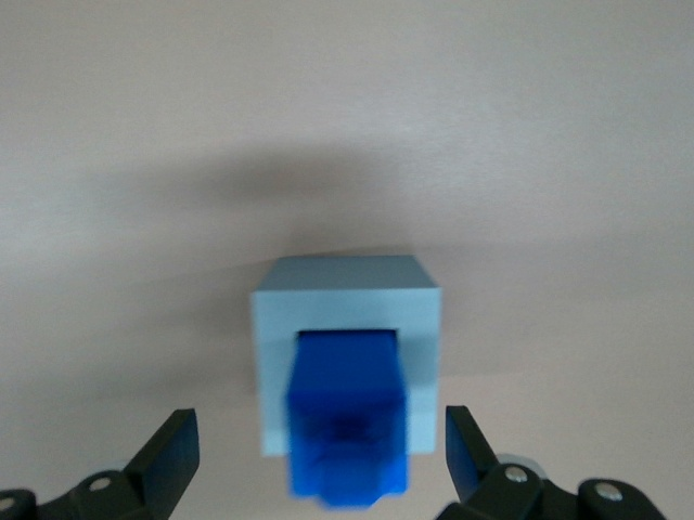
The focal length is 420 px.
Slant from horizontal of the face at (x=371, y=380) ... 87°
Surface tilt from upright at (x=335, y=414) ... 87°
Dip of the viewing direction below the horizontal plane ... 79°
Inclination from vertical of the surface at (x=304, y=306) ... 81°
